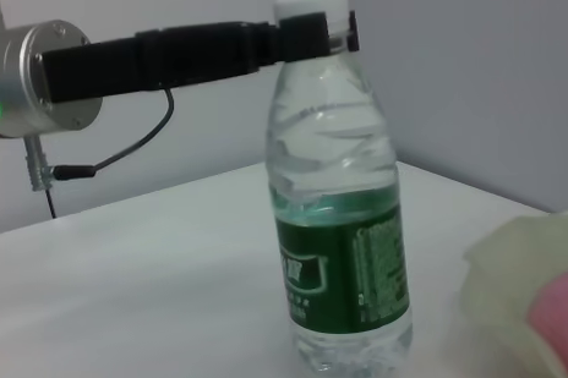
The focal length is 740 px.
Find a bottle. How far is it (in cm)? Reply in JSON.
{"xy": [332, 157], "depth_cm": 32.4}
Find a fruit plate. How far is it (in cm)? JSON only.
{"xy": [530, 250], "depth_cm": 44.5}
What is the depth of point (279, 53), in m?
0.316
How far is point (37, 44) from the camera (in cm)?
33.3
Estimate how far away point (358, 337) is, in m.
0.349
